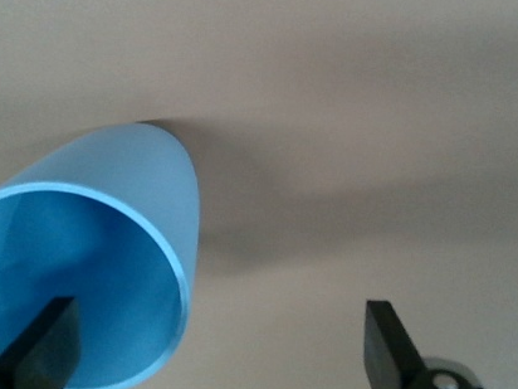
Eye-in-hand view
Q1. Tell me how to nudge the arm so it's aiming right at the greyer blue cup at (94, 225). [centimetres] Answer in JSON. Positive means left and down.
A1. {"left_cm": 6.7, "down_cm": -0.8}

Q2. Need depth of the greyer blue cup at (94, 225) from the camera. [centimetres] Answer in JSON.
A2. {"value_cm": 23.2}

